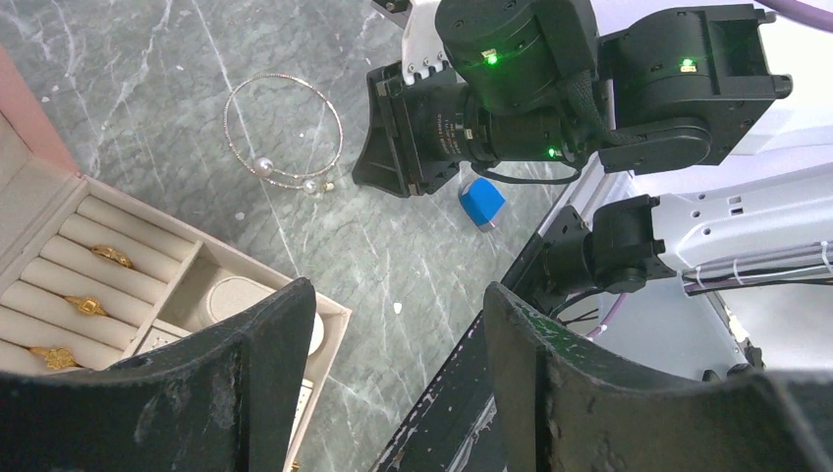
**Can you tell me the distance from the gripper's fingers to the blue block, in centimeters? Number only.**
33.3

